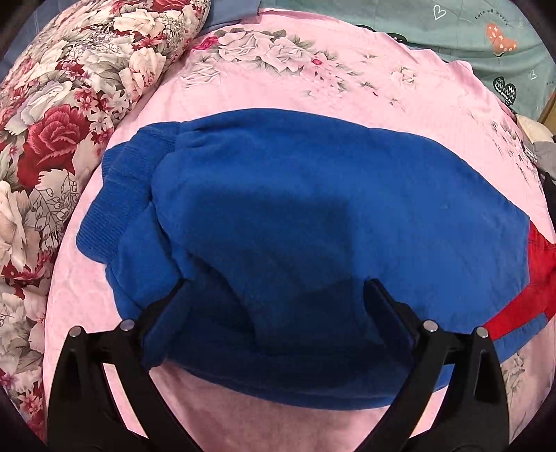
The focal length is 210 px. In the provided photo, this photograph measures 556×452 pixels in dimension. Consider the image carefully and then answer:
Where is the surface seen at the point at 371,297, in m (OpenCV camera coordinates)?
(0.048, 0.039, 0.097)

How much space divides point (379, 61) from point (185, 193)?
14.03 inches

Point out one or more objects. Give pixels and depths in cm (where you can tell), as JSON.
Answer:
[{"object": "rose-print pillow", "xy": [69, 104]}, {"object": "pink blanket", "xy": [434, 114], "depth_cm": 21.4}]

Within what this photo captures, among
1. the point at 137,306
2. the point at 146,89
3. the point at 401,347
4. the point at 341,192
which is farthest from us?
the point at 146,89

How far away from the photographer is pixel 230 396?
80 millimetres

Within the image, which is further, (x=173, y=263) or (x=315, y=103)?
(x=315, y=103)

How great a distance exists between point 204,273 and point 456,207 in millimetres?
190

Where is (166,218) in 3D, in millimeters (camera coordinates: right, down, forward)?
(-58, -2, 101)

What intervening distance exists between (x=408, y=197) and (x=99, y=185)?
246 mm

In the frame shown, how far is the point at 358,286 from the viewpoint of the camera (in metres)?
0.104

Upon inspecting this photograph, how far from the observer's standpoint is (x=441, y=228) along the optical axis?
0.122 metres

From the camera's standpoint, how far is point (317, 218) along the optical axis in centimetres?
11.3

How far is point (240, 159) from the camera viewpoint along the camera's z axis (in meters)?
0.117

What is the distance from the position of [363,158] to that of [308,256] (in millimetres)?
77

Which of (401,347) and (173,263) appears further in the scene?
(173,263)

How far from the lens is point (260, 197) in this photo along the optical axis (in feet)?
0.363

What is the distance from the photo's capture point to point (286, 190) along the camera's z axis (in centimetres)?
11.4

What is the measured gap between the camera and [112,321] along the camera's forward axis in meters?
0.095
